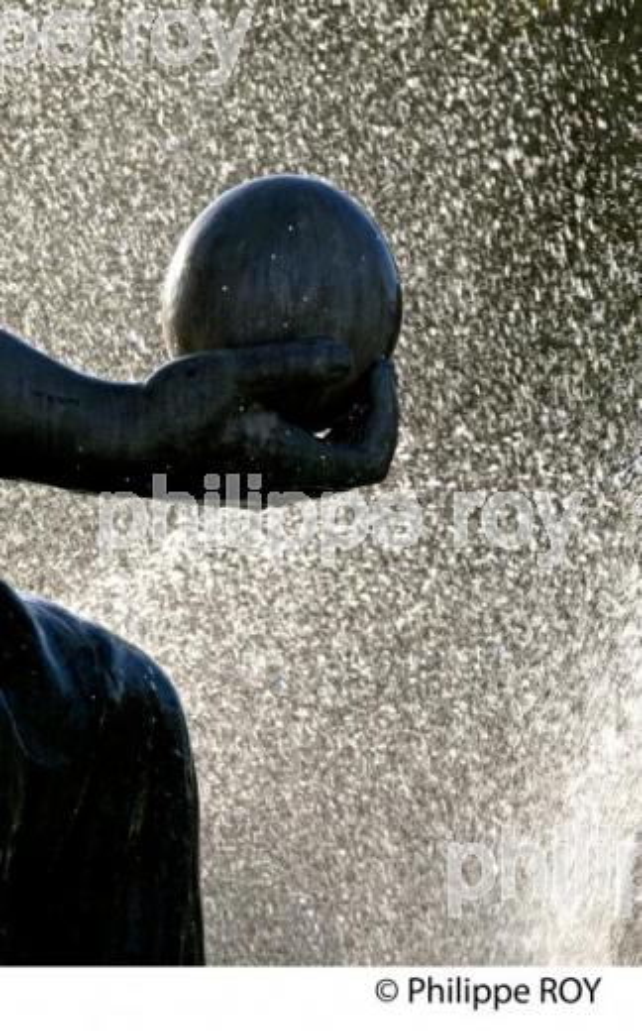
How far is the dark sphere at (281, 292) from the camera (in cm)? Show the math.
Edges: (182, 236), (393, 352)
Physical span ≈ 24.4 cm
Span in the image = sqrt((393 - 182)^2 + (352 - 236)^2) = 241 px
Focal length ≈ 5720 px
Depth = focal length * physical span / span in the image = 5720 * 24.4 / 241 = 579.1 cm
